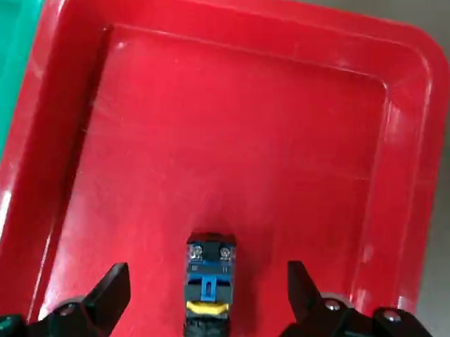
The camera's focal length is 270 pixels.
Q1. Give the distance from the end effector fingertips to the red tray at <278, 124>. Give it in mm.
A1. 106 millimetres.

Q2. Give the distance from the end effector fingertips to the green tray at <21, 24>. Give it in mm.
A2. 190 millimetres.

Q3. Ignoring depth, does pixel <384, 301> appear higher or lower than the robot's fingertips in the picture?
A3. Lower.

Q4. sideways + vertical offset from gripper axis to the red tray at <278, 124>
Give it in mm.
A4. Right 46 millimetres, up 82 millimetres.

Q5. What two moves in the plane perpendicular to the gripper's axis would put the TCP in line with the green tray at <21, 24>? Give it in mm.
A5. Left 121 millimetres, up 144 millimetres.

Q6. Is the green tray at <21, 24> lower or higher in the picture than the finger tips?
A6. Higher.

